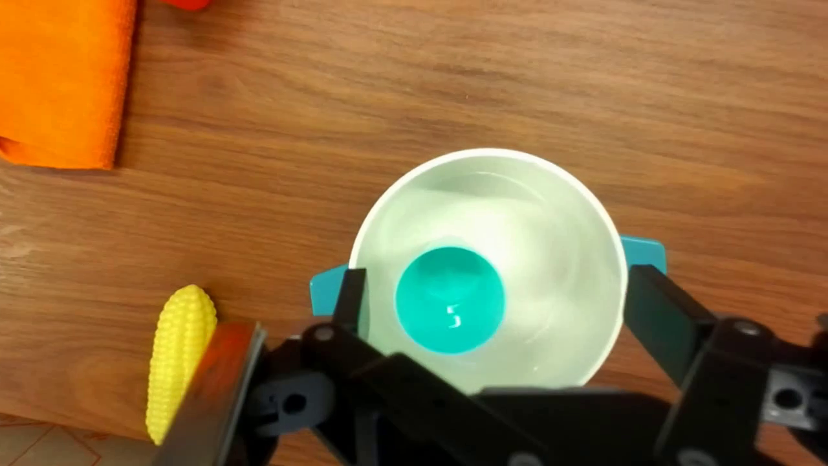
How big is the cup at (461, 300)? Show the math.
Actual size ≈ 5.3 cm
Endpoints: (395, 300), (504, 300)
Size in the image = 504 - 395 = 109 px
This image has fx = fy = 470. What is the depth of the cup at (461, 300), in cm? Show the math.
Depth = focal length · actual size / size in the image = 470 · 5.3 / 109 = 22.9 cm
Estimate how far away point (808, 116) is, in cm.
26.1
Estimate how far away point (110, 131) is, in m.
0.272
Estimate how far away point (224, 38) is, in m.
0.275
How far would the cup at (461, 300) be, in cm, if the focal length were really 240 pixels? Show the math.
Depth = focal length · actual size / size in the image = 240 · 5.3 / 109 = 11.7 cm
